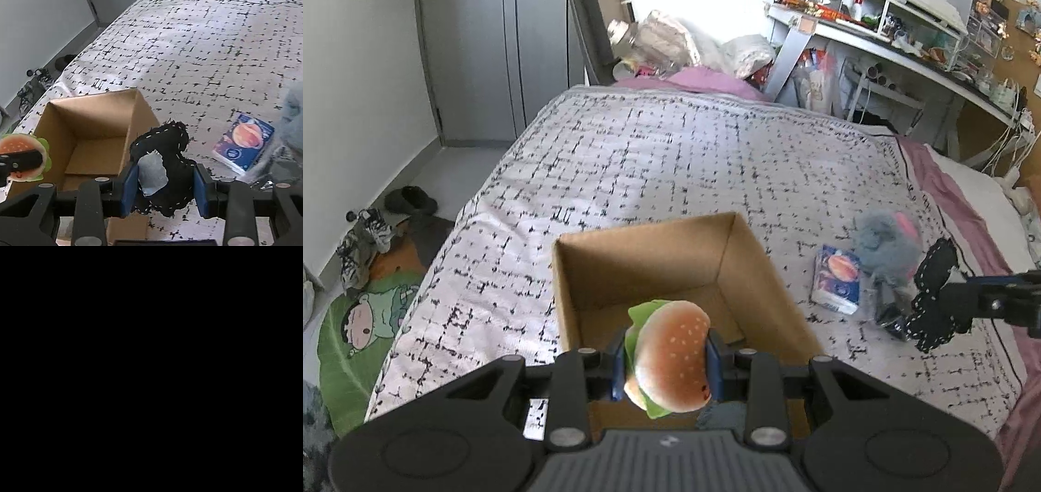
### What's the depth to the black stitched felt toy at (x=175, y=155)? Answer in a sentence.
The depth is 139 mm.

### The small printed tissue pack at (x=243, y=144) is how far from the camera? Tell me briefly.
303 mm from the camera.

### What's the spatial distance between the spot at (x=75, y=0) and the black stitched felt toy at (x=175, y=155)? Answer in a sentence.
I'd say 1745 mm.

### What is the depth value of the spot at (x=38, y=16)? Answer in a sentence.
It's 1383 mm away.

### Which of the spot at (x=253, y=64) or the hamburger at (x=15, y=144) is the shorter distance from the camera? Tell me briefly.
Closer: the hamburger at (x=15, y=144)

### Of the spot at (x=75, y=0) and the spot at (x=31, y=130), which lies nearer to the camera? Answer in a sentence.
Pretty sure it's the spot at (x=31, y=130).

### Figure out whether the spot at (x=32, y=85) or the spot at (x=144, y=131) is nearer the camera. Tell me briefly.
Going with the spot at (x=144, y=131).

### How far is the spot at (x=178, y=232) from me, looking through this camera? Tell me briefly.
282 mm.

